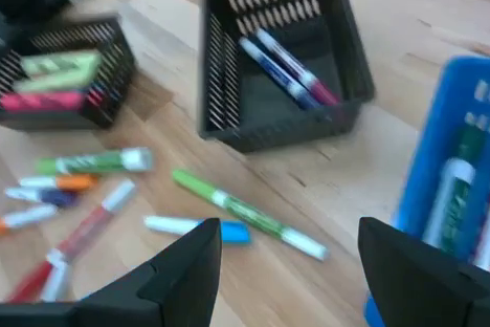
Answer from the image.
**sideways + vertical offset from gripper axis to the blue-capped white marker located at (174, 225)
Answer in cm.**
left by 7, then down by 7

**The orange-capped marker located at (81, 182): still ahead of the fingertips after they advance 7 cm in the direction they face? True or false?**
True.

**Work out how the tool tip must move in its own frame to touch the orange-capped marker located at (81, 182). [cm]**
left by 17, then down by 6, then forward by 18

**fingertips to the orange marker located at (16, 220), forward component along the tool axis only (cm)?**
17

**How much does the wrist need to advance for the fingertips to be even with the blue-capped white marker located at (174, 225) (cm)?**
12

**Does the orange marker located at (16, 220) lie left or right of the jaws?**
left

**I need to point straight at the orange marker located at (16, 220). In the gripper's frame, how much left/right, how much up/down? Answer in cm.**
left by 23, then down by 9

